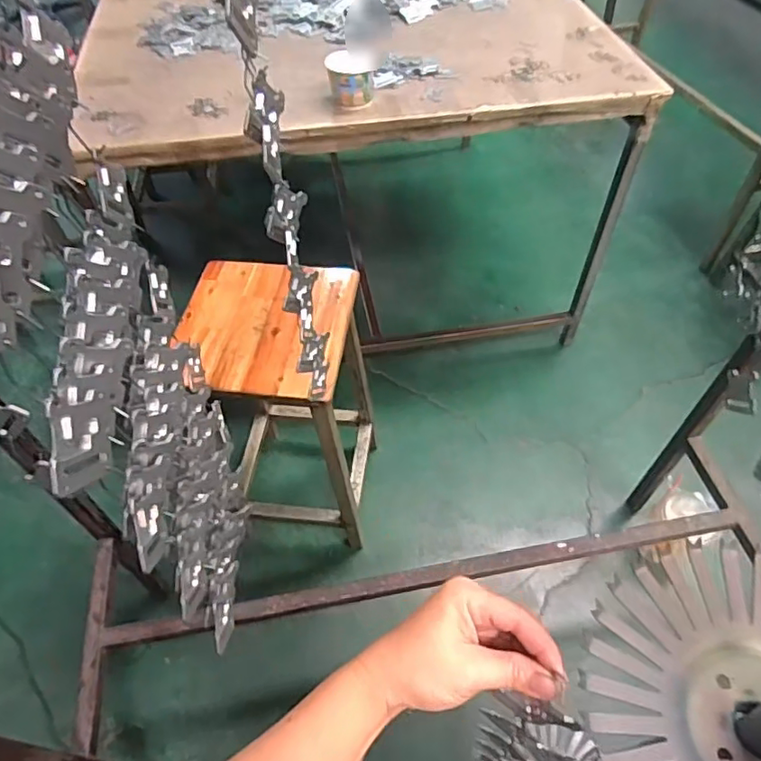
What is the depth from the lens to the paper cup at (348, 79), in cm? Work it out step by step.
Edges: (346, 49), (346, 109)
Real span parallel to the image plane ~ 11.8 cm
Apparent span = 109 - 49 = 60 px
Focal length ~ 570 px
Distance from the camera = focal length * real span / apparent span = 570 * 11.8 / 60 = 112.1 cm
